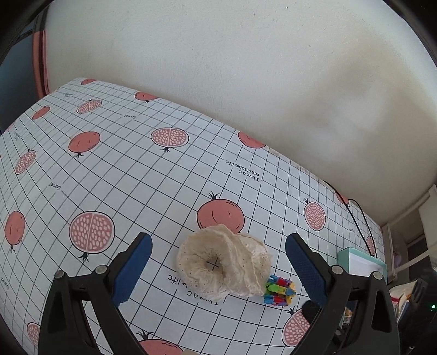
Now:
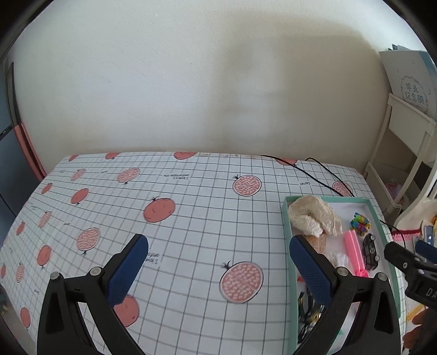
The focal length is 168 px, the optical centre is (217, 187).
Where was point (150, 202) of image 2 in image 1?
[207, 200]
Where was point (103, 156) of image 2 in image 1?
[132, 93]
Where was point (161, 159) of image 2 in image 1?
[220, 134]
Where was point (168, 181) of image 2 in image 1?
[233, 173]
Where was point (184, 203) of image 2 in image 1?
[256, 218]
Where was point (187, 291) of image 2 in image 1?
[251, 339]
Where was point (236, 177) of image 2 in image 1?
[306, 202]
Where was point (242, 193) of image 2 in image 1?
[311, 225]
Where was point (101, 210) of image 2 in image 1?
[120, 184]
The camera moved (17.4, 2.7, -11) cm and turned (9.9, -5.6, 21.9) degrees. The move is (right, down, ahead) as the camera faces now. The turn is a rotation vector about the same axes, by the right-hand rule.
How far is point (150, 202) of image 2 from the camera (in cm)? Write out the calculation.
In image 1: (207, 200)
Lens distortion: too large to triangulate
Estimated depth ≈ 35.0 cm
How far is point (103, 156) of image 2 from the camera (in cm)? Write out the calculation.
In image 1: (132, 93)
Lens distortion: too large to triangulate
Estimated depth ≈ 52.3 cm
